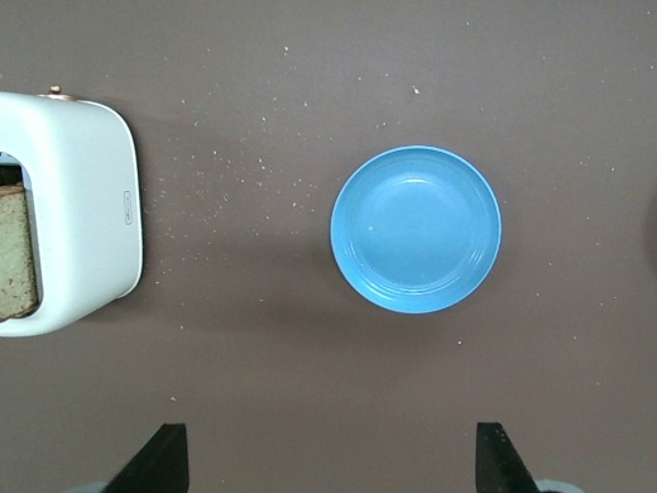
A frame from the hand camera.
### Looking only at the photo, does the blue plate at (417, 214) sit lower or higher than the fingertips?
higher

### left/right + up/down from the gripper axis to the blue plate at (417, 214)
2.9 in to the right, then 2.6 in up

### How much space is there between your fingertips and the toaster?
16.0 in

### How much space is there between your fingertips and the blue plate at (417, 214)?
17.2 in

